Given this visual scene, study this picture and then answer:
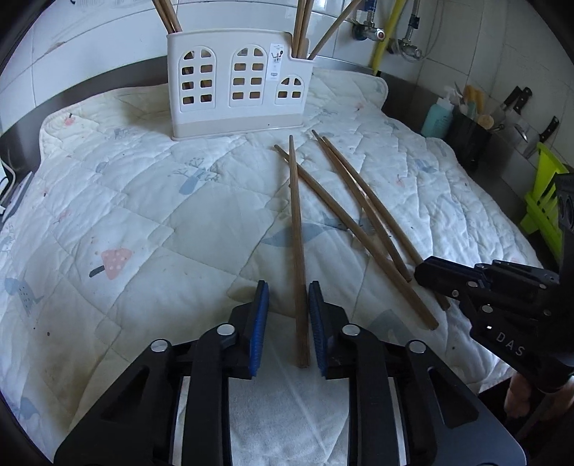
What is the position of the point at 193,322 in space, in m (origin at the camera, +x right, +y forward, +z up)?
(-0.052, 0.105, -0.049)

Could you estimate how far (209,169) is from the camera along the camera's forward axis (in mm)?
200

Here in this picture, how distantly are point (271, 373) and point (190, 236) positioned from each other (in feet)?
0.339

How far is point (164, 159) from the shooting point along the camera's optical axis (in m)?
0.206

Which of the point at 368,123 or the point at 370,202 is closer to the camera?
the point at 370,202

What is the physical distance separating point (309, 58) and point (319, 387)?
0.345 m

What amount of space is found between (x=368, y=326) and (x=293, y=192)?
0.393ft

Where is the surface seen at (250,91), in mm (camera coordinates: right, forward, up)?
(-48, 232, 173)

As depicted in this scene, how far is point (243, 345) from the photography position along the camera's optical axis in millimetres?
71

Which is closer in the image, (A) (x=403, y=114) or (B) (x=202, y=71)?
(B) (x=202, y=71)

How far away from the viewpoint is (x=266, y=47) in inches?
7.57

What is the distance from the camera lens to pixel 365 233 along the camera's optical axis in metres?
0.163

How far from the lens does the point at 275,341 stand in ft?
0.349

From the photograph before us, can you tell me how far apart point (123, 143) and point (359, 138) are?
351 mm

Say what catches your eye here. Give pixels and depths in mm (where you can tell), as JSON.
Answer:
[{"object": "white utensil holder", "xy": [237, 82], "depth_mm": 216}, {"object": "quilted mat", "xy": [144, 222], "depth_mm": 145}, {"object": "green rack", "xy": [542, 194]}, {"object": "teal bottle", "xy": [436, 115], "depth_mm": 397}]

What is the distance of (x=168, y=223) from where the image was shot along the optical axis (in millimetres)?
148

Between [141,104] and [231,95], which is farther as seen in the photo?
[141,104]

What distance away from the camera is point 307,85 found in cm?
26.0
